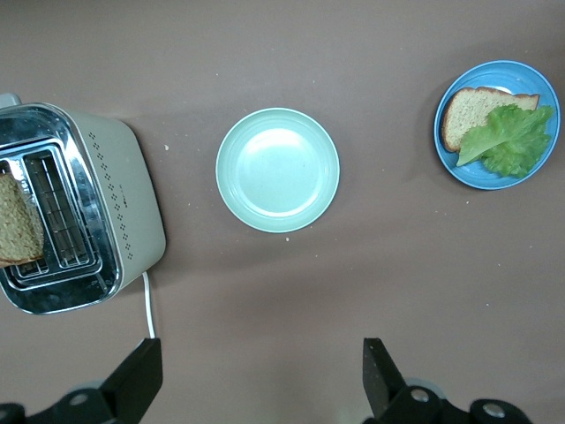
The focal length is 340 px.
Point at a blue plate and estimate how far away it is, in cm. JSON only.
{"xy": [513, 77], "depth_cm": 54.1}
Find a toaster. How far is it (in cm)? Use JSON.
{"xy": [77, 163], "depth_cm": 39.2}
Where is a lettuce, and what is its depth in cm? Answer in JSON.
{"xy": [513, 140], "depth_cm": 51.8}
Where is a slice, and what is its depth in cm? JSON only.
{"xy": [470, 106], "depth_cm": 53.6}
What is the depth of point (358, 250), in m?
0.594
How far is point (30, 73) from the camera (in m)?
0.548
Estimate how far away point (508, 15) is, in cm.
53.4
